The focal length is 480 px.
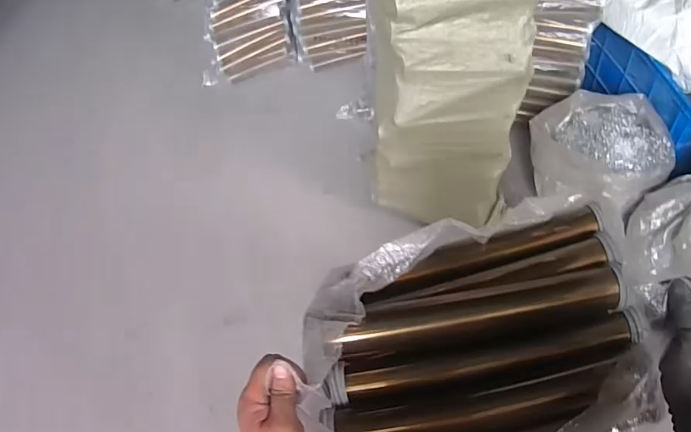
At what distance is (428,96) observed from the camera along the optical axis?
4.014ft

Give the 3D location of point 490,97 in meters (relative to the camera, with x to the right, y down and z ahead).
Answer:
(0.385, -0.323, 1.209)

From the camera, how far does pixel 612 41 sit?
165.9 cm

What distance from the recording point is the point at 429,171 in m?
1.399

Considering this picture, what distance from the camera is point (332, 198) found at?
179.4cm

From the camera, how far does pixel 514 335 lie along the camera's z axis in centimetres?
49.4

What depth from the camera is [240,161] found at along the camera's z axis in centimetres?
207.6

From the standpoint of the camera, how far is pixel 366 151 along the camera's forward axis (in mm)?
1943

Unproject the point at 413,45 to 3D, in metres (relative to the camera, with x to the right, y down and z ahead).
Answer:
(0.164, -0.434, 1.143)

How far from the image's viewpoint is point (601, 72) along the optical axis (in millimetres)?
1842

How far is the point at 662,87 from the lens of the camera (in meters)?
1.398

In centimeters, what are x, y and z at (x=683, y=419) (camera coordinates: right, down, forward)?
(30.3, 18.5, 32.0)
